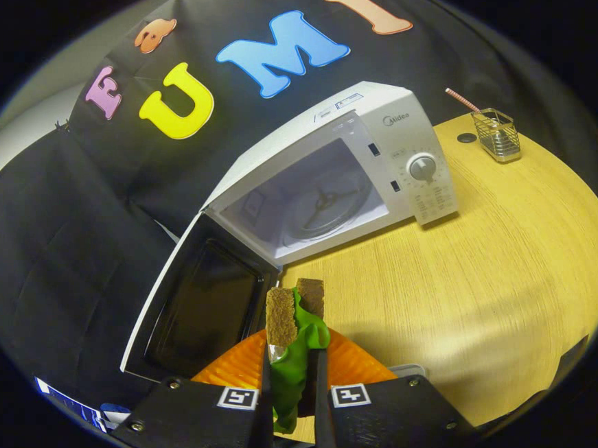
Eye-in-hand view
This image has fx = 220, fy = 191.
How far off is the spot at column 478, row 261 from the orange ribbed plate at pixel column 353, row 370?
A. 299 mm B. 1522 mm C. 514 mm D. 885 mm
A

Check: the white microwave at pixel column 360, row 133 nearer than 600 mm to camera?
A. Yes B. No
A

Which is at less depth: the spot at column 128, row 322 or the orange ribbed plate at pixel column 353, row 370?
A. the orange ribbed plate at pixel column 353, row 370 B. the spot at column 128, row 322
A

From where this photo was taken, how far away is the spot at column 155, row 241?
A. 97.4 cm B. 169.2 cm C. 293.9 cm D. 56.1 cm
A

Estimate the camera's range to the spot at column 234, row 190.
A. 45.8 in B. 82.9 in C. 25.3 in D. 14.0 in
D

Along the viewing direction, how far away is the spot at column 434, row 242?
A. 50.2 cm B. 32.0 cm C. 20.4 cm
B

